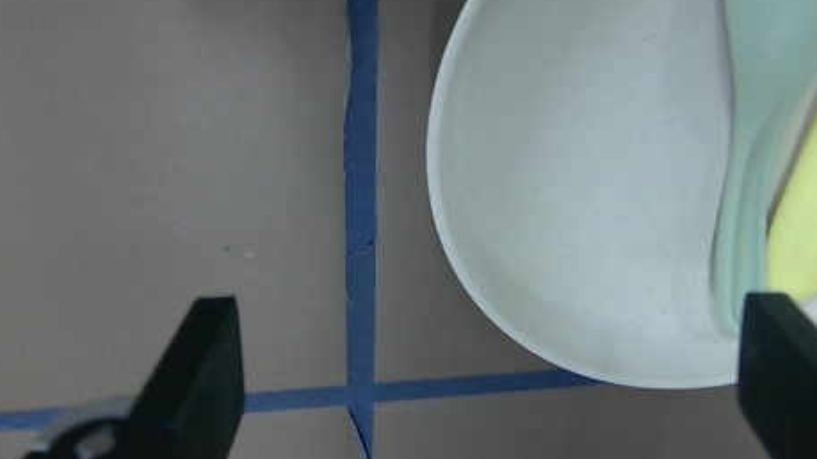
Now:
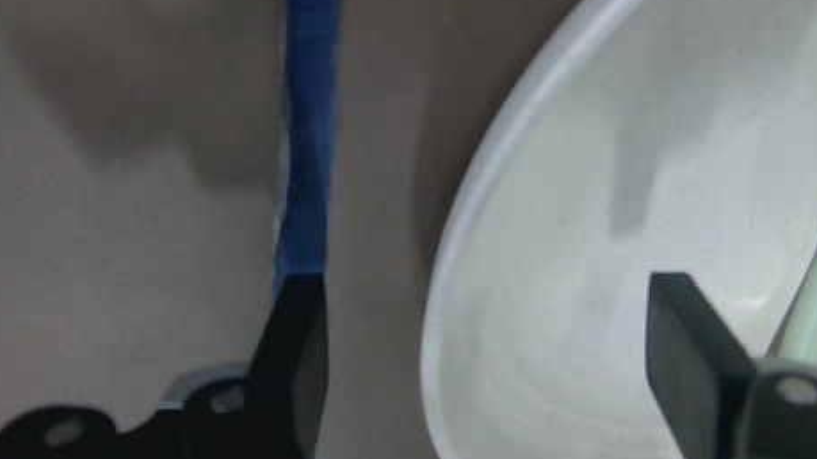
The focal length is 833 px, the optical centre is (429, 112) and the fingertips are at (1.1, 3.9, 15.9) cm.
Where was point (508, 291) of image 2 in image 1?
[498, 162]
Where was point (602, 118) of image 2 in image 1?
[542, 30]
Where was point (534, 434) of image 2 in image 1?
[527, 282]
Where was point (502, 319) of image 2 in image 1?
[496, 183]
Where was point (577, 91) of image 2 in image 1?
[519, 4]
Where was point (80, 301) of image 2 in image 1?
[228, 145]
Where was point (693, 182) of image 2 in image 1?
[620, 85]
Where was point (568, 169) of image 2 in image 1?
[526, 66]
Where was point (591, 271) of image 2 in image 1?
[558, 153]
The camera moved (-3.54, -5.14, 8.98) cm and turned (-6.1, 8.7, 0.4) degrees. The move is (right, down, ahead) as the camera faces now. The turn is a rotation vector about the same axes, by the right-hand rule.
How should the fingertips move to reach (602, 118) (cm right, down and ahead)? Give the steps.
Same point in image 1: (542, 30)
Lens distortion: small
With the camera's turn undone = (542, 30) rotated by (6.1, -8.7, -0.4) degrees = (415, -60)
Disparity in x = 415 - 602 = -187 px
Pixels from centre = 415 - 429 = -14 px
Depth = (focal length * move right - pixels from centre * move ahead) / disparity = (833 * (-3.54) - (-14) * 8.98) / (-187) = (-2948.82 - (-125.72)) / (-187) = -2823.1 / (-187) = 15.1 cm
Right of the camera = (x - centre x) * depth / focal length = (602 - 429) * 15.1 / 833 = 3.1 cm
Down from the camera = (y - centre y) * depth / focal length = (118 - 112) * 15.1 / 833 = 0.1 cm
Offset = (right, down, depth) - fingertips = (3.1, 0.1, 15.1) - (1.1, 3.9, 15.9) = (2.0, -3.8, -0.8) cm
Would the fingertips close on that exact spot? no
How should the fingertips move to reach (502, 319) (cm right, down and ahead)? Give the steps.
Same point in image 1: (496, 183)
Lens distortion: small
With the camera's turn undone = (496, 183) rotated by (6.1, -8.7, -0.4) degrees = (369, 94)
Disparity in y = 94 - 319 = -225 px
Pixels from centre = 94 - 112 = -18 px
Depth = (focal length * move down - pixels from centre * move ahead) / disparity = (833 * (-5.14) - (-18) * 8.98) / (-225) = (-4281.62 - (-161.64)) / (-225) = -4119.98 / (-225) = 18.3 cm
Right of the camera = (x - centre x) * depth / focal length = (502 - 429) * 18.3 / 833 = 1.6 cm
Down from the camera = (y - centre y) * depth / focal length = (319 - 112) * 18.3 / 833 = 4.5 cm
Offset = (right, down, depth) - fingertips = (1.6, 4.5, 18.3) - (1.1, 3.9, 15.9) = (0.5, 0.6, 2.4) cm
Would the fingertips close on that exact spot? no
